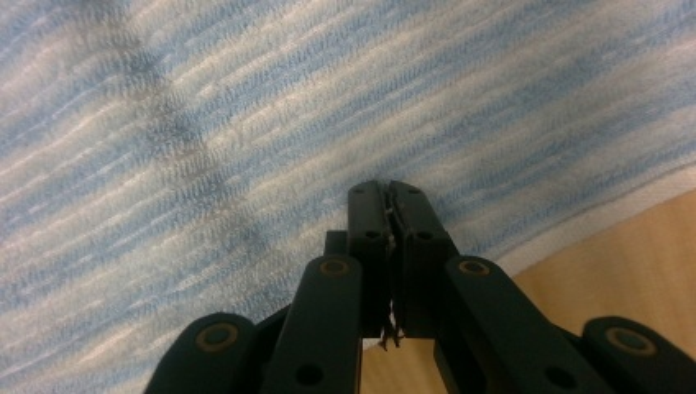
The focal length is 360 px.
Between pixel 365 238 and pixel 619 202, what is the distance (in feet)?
0.281

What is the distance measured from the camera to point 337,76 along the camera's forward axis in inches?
4.13

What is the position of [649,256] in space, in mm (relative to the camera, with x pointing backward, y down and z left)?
(-112, 19, -95)

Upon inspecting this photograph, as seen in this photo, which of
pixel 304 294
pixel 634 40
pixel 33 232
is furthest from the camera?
pixel 33 232

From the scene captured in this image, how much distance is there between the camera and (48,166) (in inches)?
4.53

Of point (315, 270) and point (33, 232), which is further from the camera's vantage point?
point (33, 232)

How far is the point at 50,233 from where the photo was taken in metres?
0.121

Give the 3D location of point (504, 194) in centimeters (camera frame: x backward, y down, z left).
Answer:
(-11.1, -0.1, -4.9)

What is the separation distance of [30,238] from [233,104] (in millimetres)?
87

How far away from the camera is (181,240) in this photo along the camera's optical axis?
4.71 inches

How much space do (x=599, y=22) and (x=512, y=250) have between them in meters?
0.070

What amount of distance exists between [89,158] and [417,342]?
12.4cm

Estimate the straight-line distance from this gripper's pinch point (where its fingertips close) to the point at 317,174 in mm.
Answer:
23

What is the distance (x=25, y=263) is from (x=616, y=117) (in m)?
0.199

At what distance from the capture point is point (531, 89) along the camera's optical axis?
104mm

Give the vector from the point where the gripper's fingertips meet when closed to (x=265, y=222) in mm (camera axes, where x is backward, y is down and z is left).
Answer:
(-4, 2, 36)

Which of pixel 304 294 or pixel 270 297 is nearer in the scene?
pixel 304 294

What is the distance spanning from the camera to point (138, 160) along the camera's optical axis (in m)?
0.113

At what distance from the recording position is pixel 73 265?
124mm

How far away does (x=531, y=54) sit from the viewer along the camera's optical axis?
10.1cm

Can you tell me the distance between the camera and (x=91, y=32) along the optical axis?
104mm

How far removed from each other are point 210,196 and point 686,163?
145mm

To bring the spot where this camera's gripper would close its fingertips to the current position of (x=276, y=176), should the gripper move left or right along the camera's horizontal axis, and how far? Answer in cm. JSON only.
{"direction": "left", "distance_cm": 3.1}

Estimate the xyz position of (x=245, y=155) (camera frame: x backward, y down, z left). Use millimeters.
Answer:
(-112, -13, 32)

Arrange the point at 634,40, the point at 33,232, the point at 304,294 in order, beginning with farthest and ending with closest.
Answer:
1. the point at 33,232
2. the point at 634,40
3. the point at 304,294

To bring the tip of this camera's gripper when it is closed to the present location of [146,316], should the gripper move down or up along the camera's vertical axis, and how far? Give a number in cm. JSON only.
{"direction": "down", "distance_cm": 3.6}

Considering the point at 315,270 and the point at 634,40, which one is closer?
the point at 315,270
